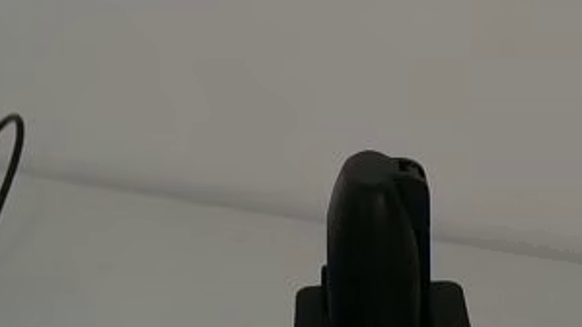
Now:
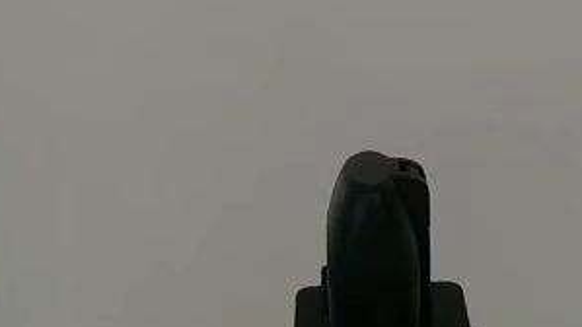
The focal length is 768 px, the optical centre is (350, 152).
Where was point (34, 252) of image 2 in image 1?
out of view
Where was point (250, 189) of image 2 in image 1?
out of view
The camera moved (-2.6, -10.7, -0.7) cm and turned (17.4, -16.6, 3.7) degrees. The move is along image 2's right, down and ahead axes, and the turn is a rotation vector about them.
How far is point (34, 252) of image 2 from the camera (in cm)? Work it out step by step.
Same point in image 1: out of view, so can't triangulate
Depth ≈ 69.9 cm
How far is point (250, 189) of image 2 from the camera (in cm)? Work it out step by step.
Same point in image 1: out of view, so can't triangulate
Depth ≈ 55.7 cm
